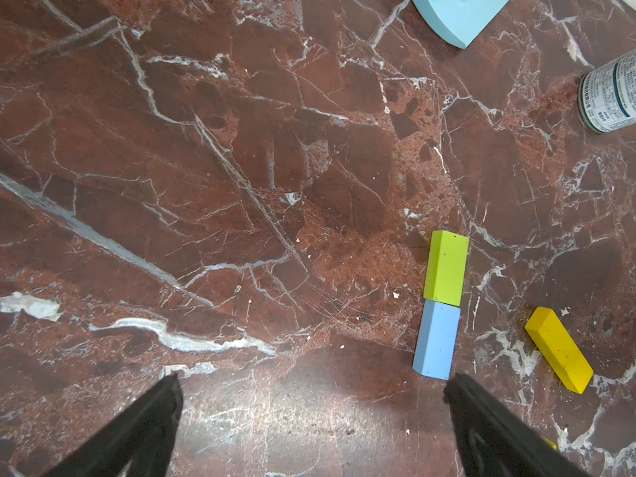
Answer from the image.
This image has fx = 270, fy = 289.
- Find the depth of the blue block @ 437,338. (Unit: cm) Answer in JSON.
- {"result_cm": 23.6}
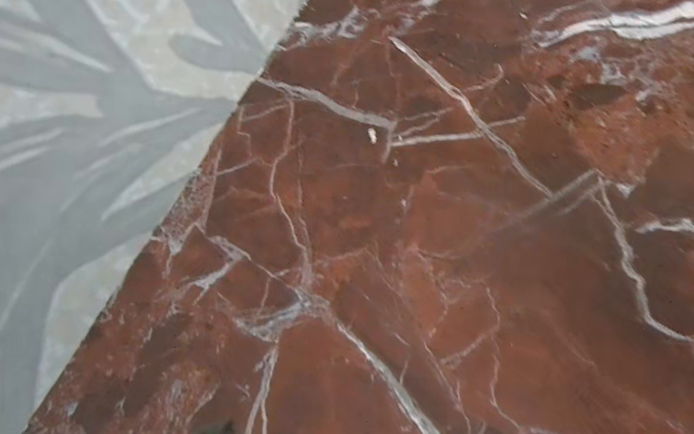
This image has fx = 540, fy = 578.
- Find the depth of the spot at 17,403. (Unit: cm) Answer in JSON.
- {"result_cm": 38.6}
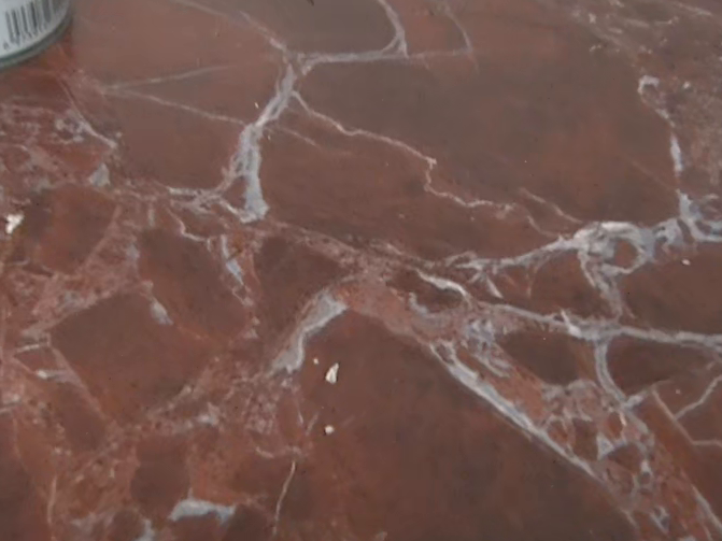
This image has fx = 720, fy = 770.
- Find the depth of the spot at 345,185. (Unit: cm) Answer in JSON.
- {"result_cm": 24.6}
